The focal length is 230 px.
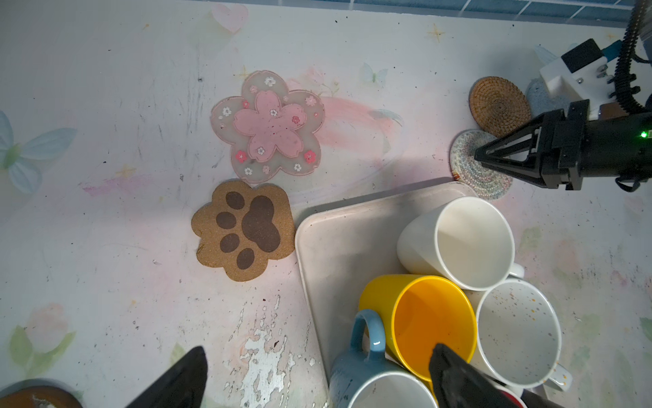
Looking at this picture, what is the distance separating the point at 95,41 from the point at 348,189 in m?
0.380

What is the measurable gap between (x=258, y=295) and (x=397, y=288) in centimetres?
16.2

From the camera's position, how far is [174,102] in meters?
0.302

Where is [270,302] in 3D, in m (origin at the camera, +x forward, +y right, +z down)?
(0.279, -0.058, 0.093)

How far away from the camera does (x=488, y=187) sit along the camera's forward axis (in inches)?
13.93

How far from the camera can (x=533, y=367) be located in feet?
0.749

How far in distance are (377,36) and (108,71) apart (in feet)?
1.275

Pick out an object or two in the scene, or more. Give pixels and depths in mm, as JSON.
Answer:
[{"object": "paw coaster", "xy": [247, 233], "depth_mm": 286}, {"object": "pale blue knit coaster", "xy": [541, 101], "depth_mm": 397}, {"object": "pink flower coaster", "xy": [270, 125], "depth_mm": 316}]

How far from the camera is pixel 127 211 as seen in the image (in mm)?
271

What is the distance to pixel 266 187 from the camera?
11.79 inches

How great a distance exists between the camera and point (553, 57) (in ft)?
1.401

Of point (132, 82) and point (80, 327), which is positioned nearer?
point (80, 327)

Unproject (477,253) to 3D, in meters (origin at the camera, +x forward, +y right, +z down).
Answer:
(0.248, 0.173, 0.034)

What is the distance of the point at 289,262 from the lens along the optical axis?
291mm

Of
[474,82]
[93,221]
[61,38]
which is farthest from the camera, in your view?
[474,82]

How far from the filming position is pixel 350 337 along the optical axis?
283 mm

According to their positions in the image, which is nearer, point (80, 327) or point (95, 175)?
point (80, 327)

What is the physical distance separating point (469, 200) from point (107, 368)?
0.410 m
